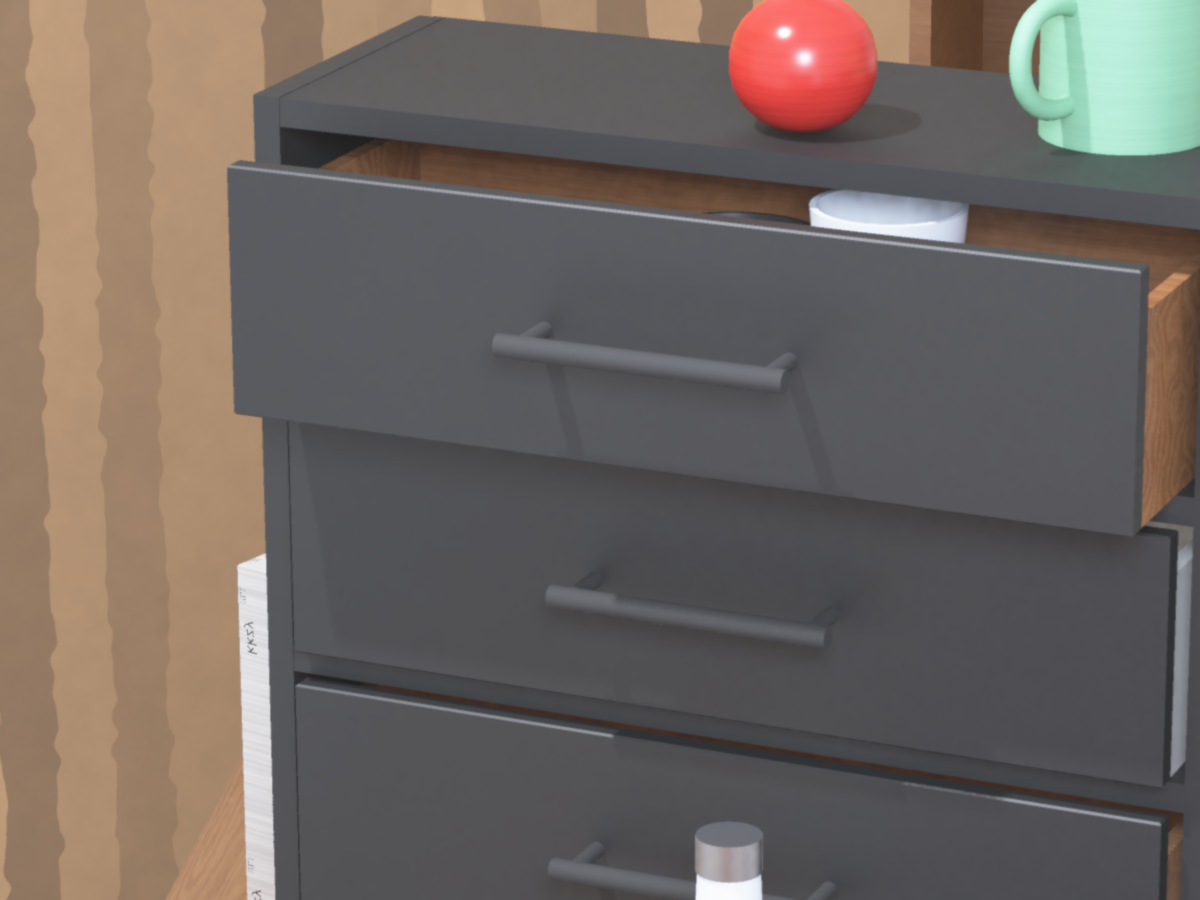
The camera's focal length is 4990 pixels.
### Determine whether the mug seen at (x=1112, y=74) is located at a distance greater than 10 ft from the camera. Reply YES or NO.
NO.

### What's the z-distance of the surface at (x=1168, y=798) from the camera, in feet?
It's about 7.5 ft away.

### what is distance between the mug seen at (x=1112, y=74) and the surface at (x=1016, y=757)
I need it in feet.
approx 1.0 ft

### Estimate, in the real 3D scene, the distance from the surface at (x=449, y=209) to the surface at (x=1006, y=645). I need it in feet.
Around 1.1 ft, point to point.

### Give me the depth of the surface at (x=781, y=507). I need it in feet.
The depth is 7.6 ft.

### Depth estimate for the surface at (x=449, y=209), please. I need it in feet.
7.5 ft.

### I want to know how far the surface at (x=1006, y=645) is from the camera. I need it in feet.
Roughly 7.5 ft from the viewpoint.

### How far does the camera sit from the surface at (x=1016, y=17), in feet?
Around 13.3 ft.

